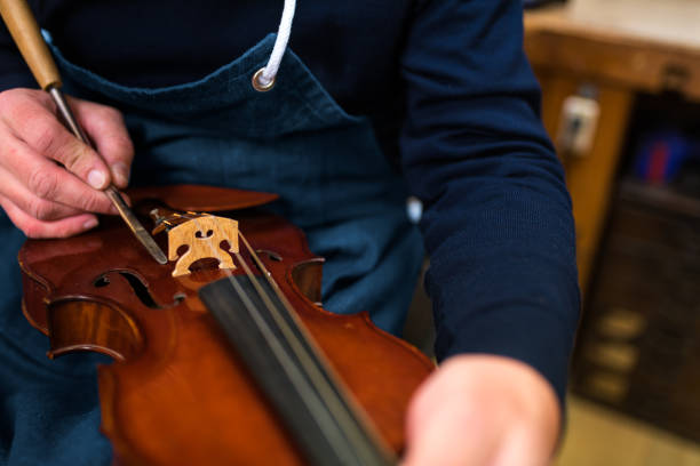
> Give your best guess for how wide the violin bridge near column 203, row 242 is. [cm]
3.9cm
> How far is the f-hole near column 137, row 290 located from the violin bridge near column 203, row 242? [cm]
4.8cm
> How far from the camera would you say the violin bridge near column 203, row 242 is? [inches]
19.1in
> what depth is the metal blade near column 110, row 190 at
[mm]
523mm
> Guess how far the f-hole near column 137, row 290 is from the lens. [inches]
19.6in
